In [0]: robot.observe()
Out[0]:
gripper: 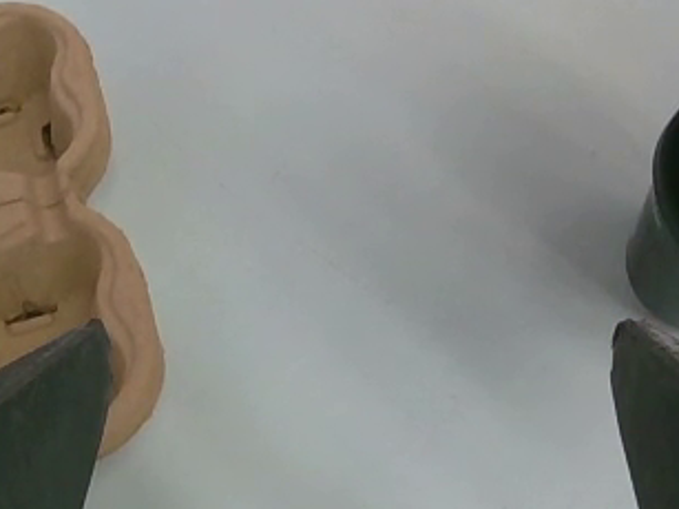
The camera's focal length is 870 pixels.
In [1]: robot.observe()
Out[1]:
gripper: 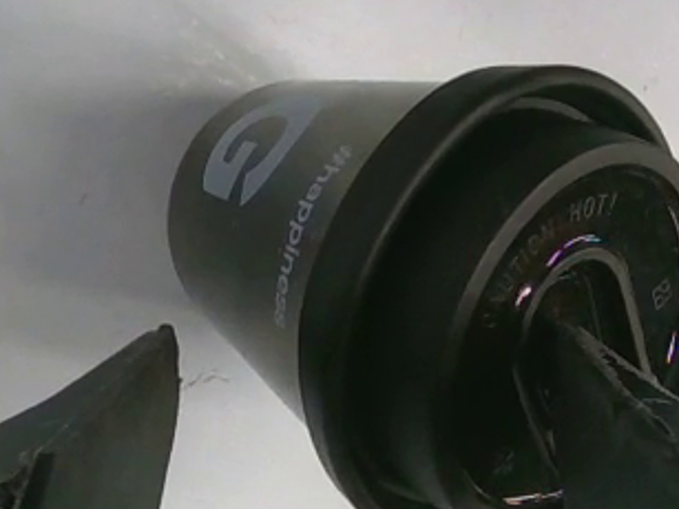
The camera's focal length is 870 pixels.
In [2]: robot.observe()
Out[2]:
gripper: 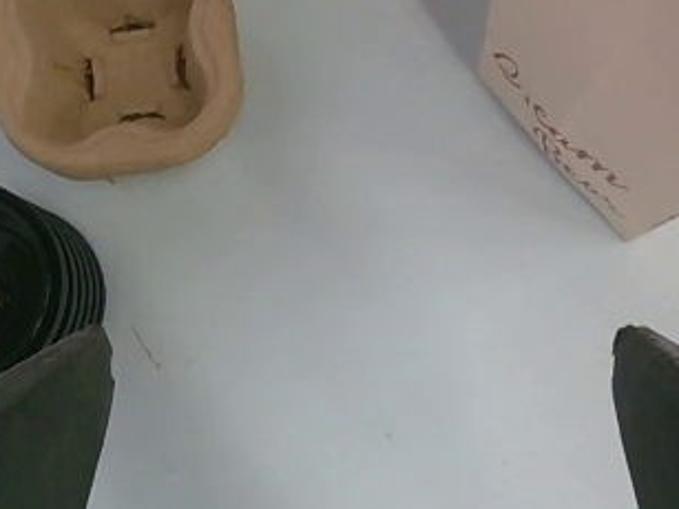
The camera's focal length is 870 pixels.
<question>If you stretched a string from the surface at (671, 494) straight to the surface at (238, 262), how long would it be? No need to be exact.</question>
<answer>Approx. 12 inches.</answer>
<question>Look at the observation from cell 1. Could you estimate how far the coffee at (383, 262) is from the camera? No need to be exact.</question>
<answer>Approx. 5 inches.</answer>
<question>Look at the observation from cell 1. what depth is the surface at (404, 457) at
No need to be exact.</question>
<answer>Approx. 5 inches.</answer>
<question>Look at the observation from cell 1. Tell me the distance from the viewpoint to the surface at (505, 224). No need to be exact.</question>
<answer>Approx. 5 inches.</answer>
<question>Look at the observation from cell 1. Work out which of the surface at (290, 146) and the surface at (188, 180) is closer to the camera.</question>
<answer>The surface at (290, 146).</answer>
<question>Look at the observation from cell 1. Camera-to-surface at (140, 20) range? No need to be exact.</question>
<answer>Approx. 8 inches.</answer>
